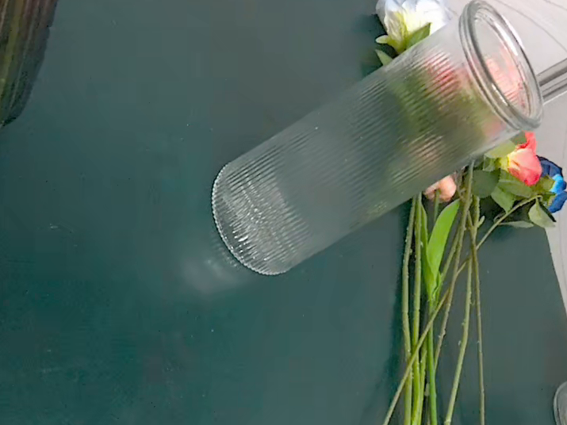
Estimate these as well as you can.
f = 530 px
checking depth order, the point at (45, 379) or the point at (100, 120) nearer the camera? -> the point at (45, 379)
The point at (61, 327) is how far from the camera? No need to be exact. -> 27 cm
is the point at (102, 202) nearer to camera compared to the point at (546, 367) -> yes
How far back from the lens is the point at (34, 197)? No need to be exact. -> 29 cm
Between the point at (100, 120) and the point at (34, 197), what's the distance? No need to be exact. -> 7 cm
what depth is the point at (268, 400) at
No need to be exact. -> 35 cm
